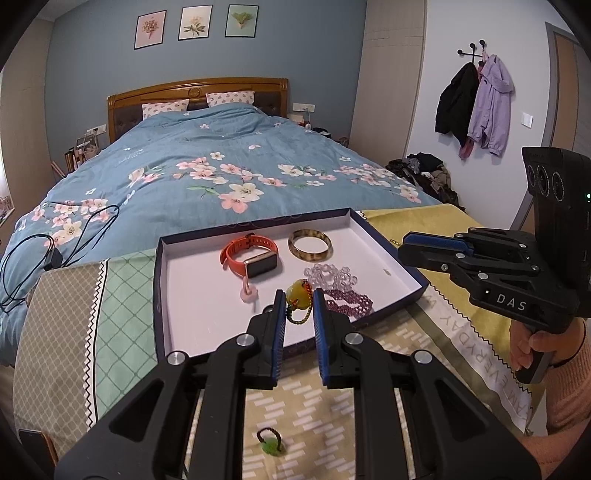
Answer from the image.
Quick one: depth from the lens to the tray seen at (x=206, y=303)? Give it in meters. around 0.228 meters
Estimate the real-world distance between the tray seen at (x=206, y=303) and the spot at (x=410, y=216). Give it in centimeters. around 40.8 centimeters
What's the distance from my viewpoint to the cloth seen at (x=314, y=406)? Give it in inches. around 6.0 inches
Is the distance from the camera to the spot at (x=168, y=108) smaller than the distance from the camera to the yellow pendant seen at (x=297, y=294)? no
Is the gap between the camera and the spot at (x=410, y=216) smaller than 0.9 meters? yes
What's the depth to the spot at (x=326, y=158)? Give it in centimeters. around 104.2 centimeters
